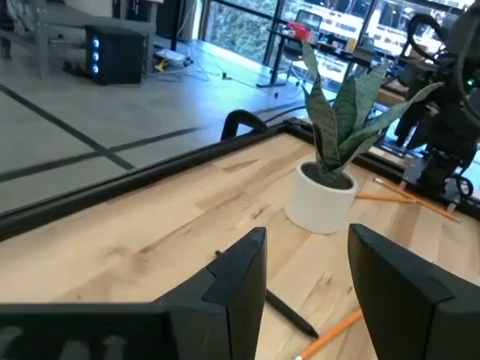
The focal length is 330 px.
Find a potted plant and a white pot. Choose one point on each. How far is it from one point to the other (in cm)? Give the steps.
Potted plant: pixel (345, 134), depth: about 44.2 cm
White pot: pixel (318, 204), depth: about 45.6 cm
Difference in the image plane: about 10.2 cm
Depth difference = 45.6 - 44.2 = 1.4 cm
Total distance = sqrt(difference in the image plane^2 + depth difference^2) = sqrt(10.2^2 + 1.4^2) = 10.3 cm
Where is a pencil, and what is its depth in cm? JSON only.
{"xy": [274, 300], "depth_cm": 34.0}
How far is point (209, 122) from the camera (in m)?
3.185
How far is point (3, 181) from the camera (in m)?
1.662
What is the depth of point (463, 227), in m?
0.636
